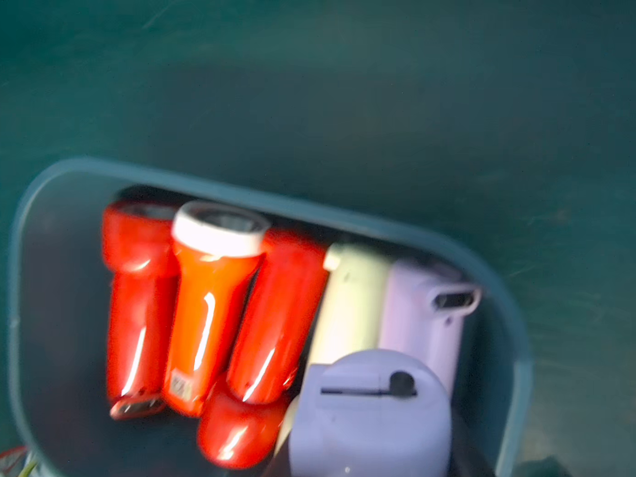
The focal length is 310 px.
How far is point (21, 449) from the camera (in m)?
0.246
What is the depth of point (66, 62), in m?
0.211
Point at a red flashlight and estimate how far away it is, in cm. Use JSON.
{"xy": [136, 223], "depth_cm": 16.5}
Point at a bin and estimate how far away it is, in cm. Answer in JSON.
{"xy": [136, 465], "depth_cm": 17.5}
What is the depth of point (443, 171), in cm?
16.8
